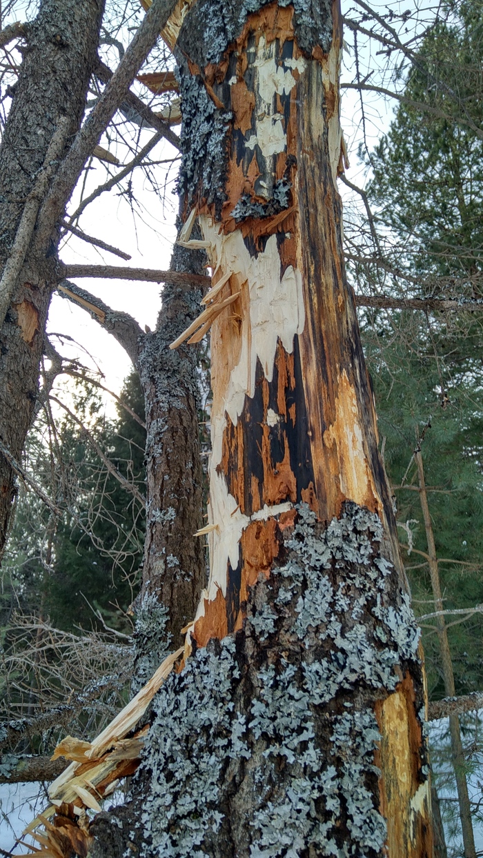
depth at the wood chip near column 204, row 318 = 99.5 cm
